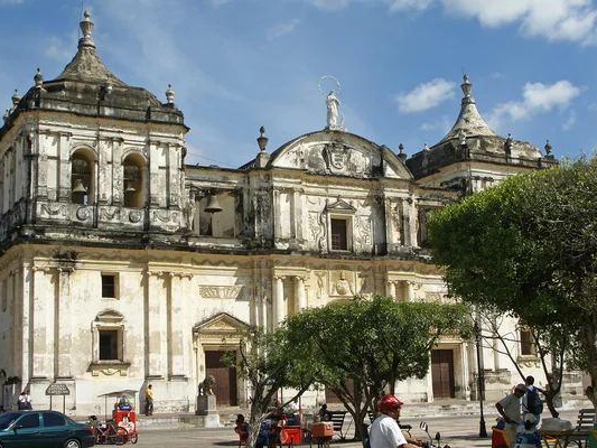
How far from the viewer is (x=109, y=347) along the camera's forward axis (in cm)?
3406

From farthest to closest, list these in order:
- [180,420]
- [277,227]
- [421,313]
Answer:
1. [277,227]
2. [180,420]
3. [421,313]

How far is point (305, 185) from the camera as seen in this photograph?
38695 mm

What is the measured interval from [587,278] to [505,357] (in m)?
24.7

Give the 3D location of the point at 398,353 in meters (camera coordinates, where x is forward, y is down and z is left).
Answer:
(23.37, 3.41, -2.63)

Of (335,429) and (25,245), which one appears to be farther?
(25,245)

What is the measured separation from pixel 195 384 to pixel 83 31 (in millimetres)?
16007

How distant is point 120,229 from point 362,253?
1096cm

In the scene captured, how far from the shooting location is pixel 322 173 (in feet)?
128

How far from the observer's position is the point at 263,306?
3702 centimetres

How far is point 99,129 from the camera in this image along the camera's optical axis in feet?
115

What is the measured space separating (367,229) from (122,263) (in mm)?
11447

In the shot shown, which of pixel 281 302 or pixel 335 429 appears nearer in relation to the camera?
pixel 335 429

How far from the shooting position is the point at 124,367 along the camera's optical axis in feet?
110

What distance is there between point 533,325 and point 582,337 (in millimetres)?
1070

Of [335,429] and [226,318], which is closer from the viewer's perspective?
[335,429]

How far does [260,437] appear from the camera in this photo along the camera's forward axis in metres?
20.4

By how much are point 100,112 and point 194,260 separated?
6.98 m

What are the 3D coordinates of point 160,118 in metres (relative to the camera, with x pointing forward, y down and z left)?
(36.08, -4.32, 5.63)

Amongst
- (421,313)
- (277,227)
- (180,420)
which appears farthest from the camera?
(277,227)

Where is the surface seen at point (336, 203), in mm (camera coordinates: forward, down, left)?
(39182, -917, -1684)

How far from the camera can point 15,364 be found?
32.6 m

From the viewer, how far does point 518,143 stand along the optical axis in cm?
4537
